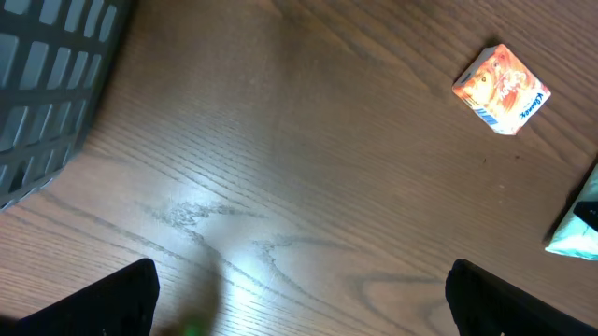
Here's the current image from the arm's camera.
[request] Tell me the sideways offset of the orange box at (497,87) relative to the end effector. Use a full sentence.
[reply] The lateral offset of the orange box from the gripper fingertips is 18.2 centimetres right.
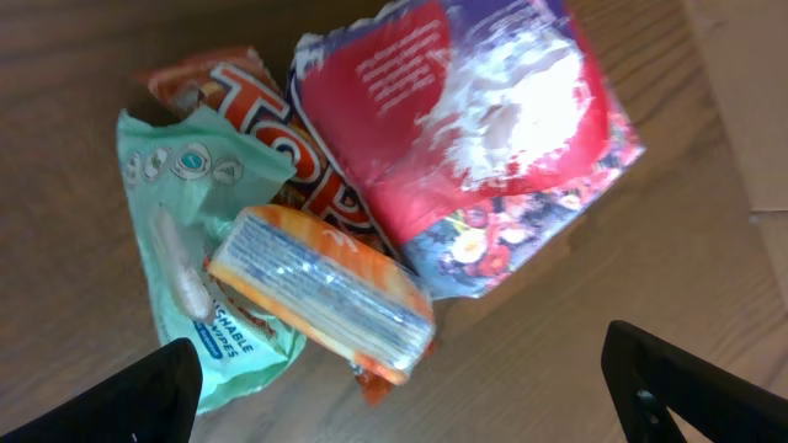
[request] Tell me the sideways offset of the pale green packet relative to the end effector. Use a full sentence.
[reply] The lateral offset of the pale green packet from the gripper fingertips is 6.6 centimetres left.
